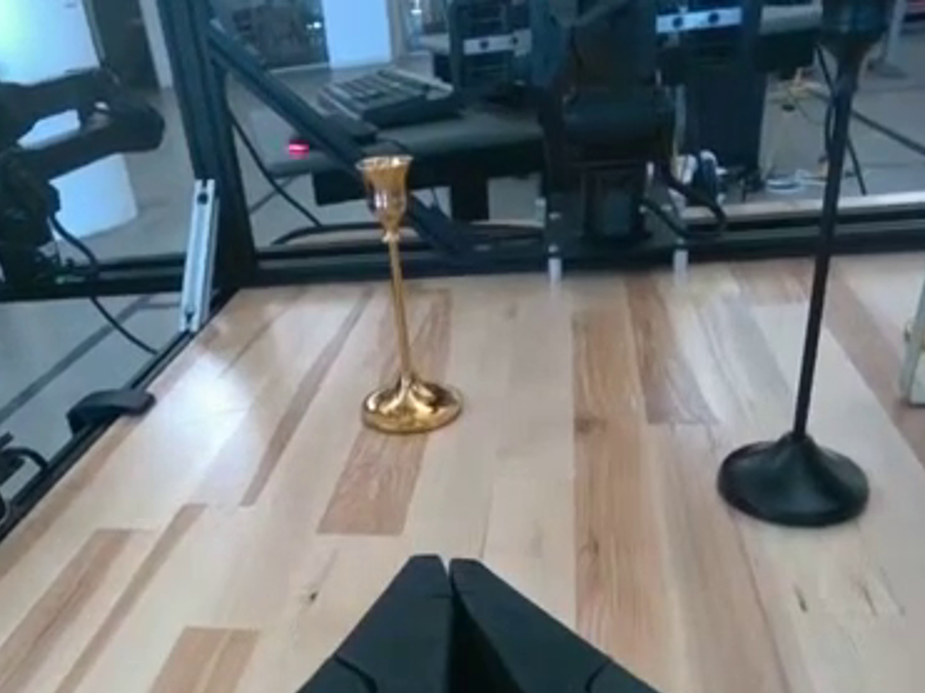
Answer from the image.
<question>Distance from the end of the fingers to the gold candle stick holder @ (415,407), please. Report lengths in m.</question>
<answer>approx. 0.41 meters</answer>
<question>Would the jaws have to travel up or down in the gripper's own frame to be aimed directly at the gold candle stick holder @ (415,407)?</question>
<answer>down</answer>
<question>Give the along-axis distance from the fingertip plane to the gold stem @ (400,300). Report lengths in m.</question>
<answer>approx. 0.41 meters</answer>
